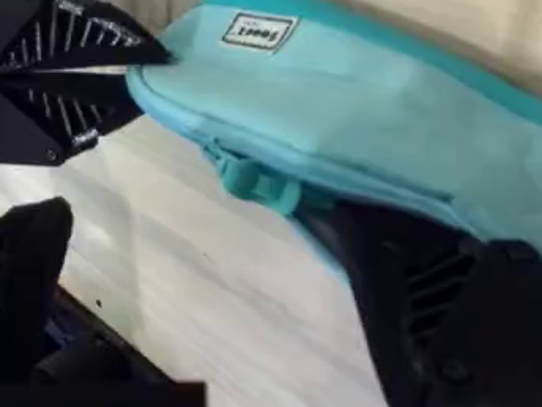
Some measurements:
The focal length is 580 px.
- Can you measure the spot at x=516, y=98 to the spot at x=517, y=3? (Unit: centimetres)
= 3.8
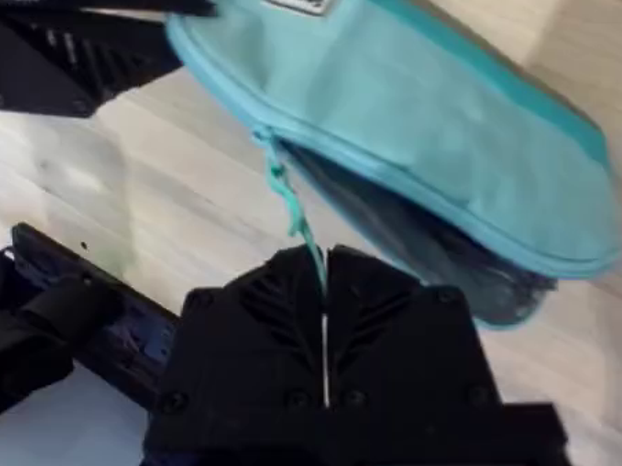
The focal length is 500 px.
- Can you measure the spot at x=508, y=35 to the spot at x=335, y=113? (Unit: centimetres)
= 11.0
